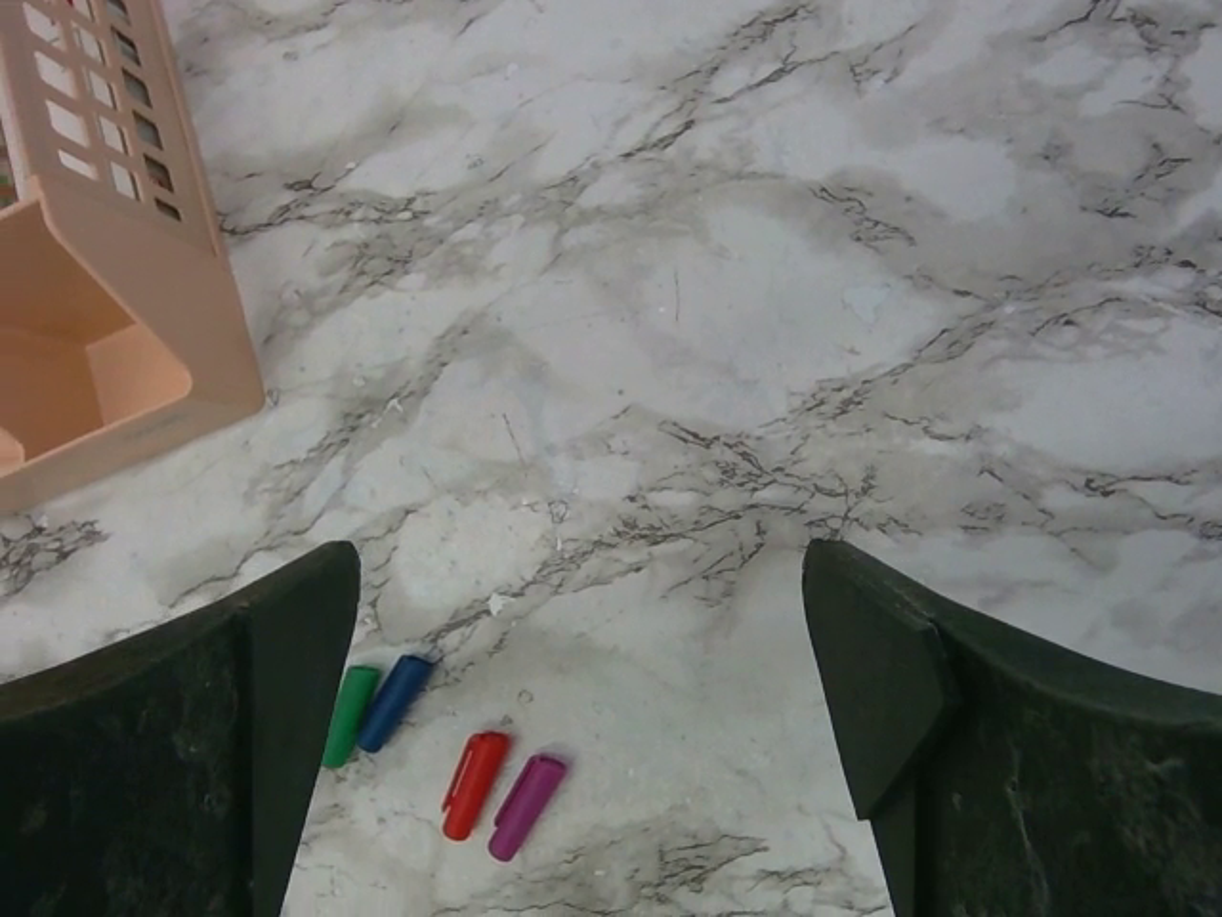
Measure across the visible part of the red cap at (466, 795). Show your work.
Actual span ≈ 4.3 cm
Edges: (448, 837), (494, 732)
Span in pixels = √((494 − 448)² + (837 − 732)²) = 115 px
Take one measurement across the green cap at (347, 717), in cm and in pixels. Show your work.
Actual span ≈ 4.3 cm
Edges: (331, 767), (365, 665)
Span in pixels = √((365 − 331)² + (767 − 665)²) = 108 px
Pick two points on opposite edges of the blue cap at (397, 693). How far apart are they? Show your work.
Actual span ≈ 4.2 cm
Edges: (363, 747), (421, 657)
Span in pixels = √((421 − 363)² + (747 − 657)²) = 107 px
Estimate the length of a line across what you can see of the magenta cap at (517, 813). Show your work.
Actual span ≈ 4.4 cm
Edges: (492, 856), (553, 756)
Span in pixels = √((553 − 492)² + (856 − 756)²) = 117 px
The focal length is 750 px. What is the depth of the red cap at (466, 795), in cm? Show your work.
Distance from the camera = focal length × actual span ÷ span in pixels = 750 × 4.3 ÷ 115 = 28.0 cm
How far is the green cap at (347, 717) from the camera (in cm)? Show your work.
Distance from the camera = focal length × actual span ÷ span in pixels = 750 × 4.3 ÷ 108 = 29.9 cm
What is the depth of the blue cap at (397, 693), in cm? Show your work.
Distance from the camera = focal length × actual span ÷ span in pixels = 750 × 4.2 ÷ 107 = 29.4 cm
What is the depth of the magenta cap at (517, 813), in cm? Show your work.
Distance from the camera = focal length × actual span ÷ span in pixels = 750 × 4.4 ÷ 117 = 28.2 cm
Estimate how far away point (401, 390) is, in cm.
30.7
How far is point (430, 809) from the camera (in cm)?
29.2
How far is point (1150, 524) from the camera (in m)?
0.24
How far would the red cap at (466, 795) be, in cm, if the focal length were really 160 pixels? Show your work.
Distance from the camera = focal length × actual span ÷ span in pixels = 160 × 4.3 ÷ 115 = 6.0 cm
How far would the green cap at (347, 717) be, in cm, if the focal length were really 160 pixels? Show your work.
Distance from the camera = focal length × actual span ÷ span in pixels = 160 × 4.3 ÷ 108 = 6.4 cm
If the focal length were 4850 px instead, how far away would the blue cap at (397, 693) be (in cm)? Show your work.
Distance from the camera = focal length × actual span ÷ span in pixels = 4850 × 4.2 ÷ 107 = 190.4 cm
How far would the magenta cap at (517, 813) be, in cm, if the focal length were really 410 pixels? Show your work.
Distance from the camera = focal length × actual span ÷ span in pixels = 410 × 4.4 ÷ 117 = 15.4 cm
